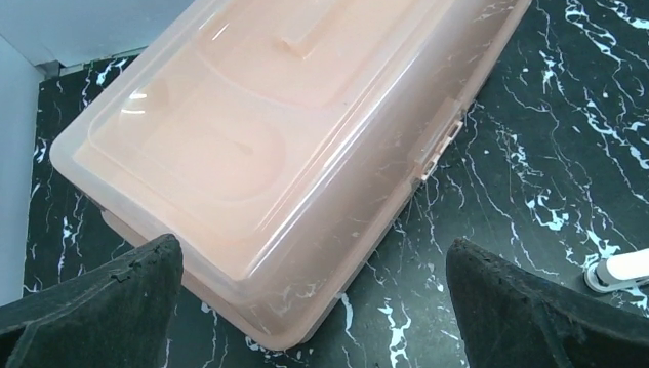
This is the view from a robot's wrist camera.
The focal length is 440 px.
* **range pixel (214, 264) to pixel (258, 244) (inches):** 1.1
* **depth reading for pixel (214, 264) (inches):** 9.7
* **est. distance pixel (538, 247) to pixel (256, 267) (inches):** 12.5
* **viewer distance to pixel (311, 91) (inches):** 11.5
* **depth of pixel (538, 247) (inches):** 17.2
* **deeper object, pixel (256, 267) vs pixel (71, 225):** pixel (71, 225)
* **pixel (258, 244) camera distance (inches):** 9.7
